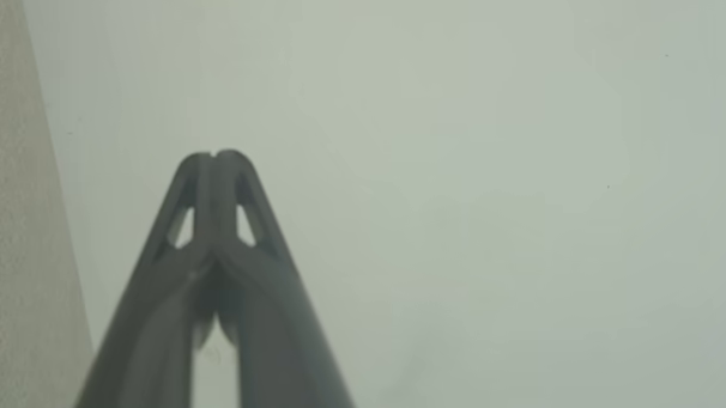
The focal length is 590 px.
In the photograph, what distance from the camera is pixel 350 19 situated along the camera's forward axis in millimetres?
595

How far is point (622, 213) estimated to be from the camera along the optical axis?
32.58 inches

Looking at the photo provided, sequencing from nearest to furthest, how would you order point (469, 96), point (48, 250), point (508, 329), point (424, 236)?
1. point (48, 250)
2. point (469, 96)
3. point (424, 236)
4. point (508, 329)

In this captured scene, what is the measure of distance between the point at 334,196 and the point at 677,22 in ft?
1.34

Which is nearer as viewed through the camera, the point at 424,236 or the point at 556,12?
the point at 556,12

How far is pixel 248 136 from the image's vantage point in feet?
2.19

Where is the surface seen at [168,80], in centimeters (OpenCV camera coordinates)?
(-20.9, -13.2, 60.5)

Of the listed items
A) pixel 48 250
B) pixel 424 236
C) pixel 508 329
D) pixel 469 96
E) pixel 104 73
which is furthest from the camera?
pixel 508 329

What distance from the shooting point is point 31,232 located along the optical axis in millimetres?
331

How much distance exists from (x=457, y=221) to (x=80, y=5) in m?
0.53

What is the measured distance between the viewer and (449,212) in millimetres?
790

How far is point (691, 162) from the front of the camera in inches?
30.92

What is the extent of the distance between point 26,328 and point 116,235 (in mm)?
427

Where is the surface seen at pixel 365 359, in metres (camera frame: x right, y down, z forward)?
(0.000, 0.238, 0.960)

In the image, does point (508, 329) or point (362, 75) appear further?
point (508, 329)

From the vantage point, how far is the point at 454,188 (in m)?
0.76

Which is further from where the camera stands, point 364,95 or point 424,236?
point 424,236

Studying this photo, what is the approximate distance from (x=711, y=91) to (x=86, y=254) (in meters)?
0.77

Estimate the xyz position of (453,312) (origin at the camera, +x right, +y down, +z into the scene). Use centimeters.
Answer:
(12.4, 15.4, 91.6)

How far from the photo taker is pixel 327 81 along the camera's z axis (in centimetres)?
63.9

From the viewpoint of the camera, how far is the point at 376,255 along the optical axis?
823mm

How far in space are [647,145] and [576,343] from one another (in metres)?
0.32

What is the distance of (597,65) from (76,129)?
581 mm
